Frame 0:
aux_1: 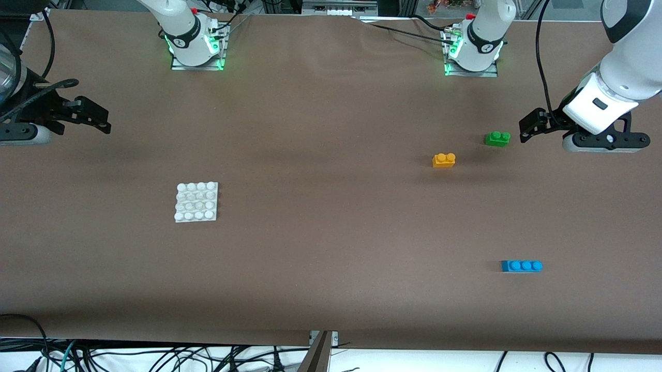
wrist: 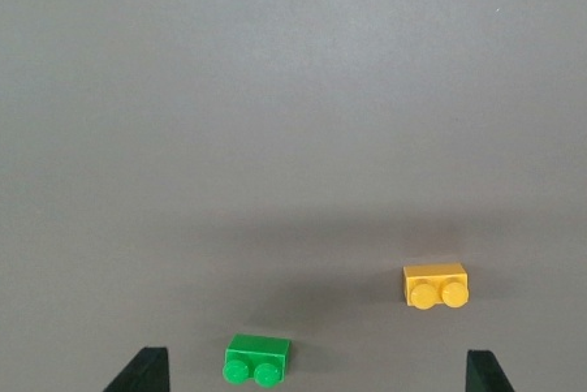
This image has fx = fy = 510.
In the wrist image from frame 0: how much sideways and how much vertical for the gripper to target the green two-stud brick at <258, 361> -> Left 0.088m, then down 0.169m
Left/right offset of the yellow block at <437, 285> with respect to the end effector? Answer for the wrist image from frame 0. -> Right 0.098m
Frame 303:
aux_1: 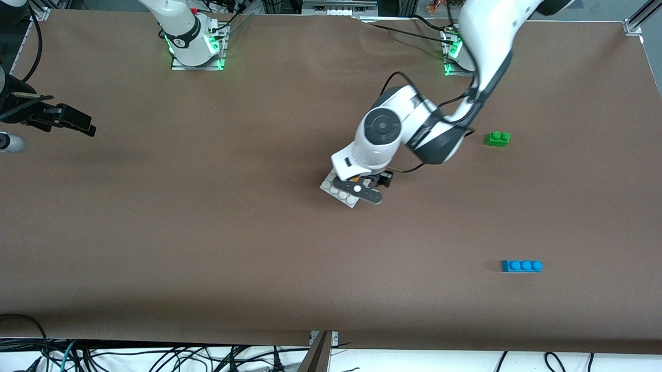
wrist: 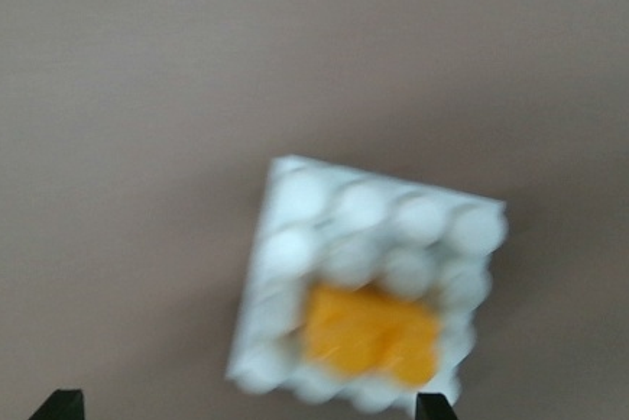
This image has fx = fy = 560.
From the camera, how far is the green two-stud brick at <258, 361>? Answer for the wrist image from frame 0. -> 0.524m
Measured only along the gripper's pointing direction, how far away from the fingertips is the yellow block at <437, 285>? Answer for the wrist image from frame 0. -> 0.343m
